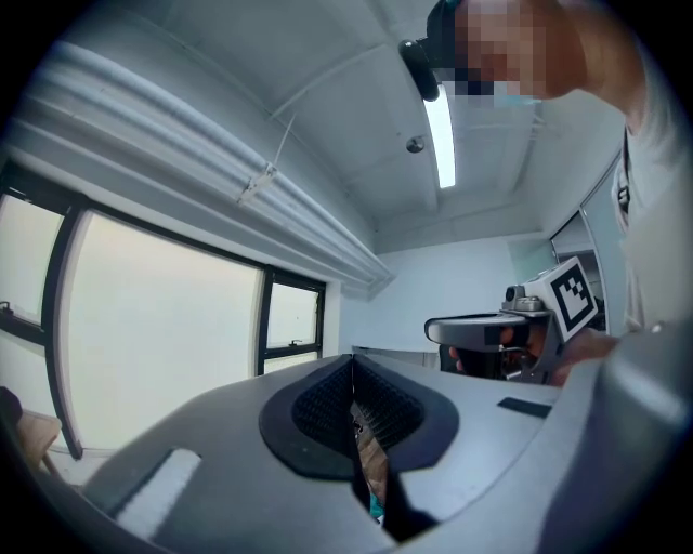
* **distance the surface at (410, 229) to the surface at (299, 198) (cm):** 245.6
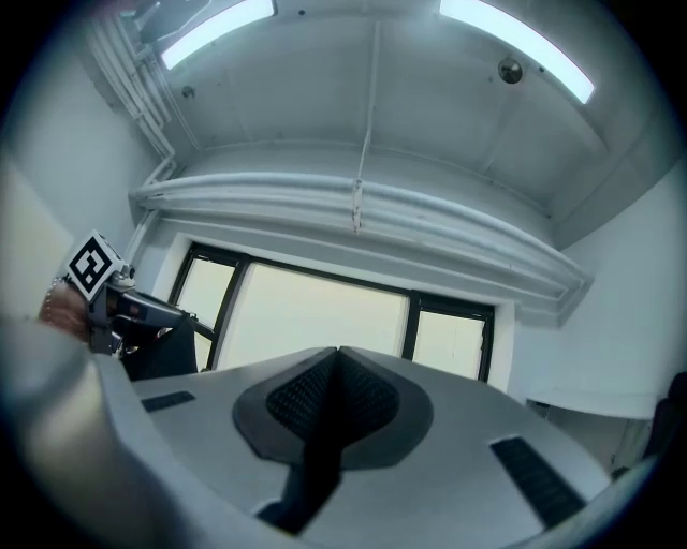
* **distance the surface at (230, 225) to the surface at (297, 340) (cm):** 124.2
